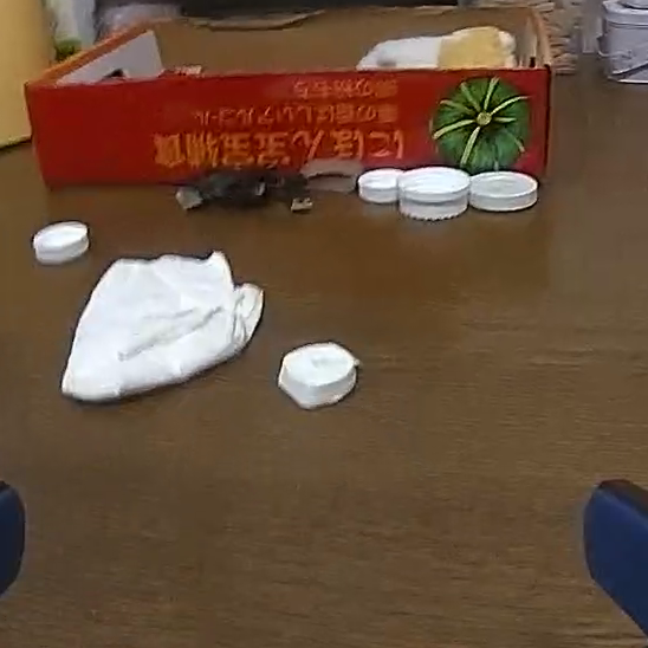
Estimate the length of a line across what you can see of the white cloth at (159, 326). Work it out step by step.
Real span ≈ 7.8 cm
Opposite edges: (74, 333), (259, 319)
Apparent span = √((259 − 74)² + (333 − 319)²) = 186 px
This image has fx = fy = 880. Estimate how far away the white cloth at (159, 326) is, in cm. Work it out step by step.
Distance from the camera = focal length × real span / apparent span = 880 × 7.8 / 186 = 36.9 cm
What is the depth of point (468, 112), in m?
0.48
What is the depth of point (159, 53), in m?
0.73
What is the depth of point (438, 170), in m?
0.48
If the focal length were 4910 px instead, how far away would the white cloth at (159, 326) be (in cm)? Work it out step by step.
Distance from the camera = focal length × real span / apparent span = 4910 × 7.8 / 186 = 205.9 cm
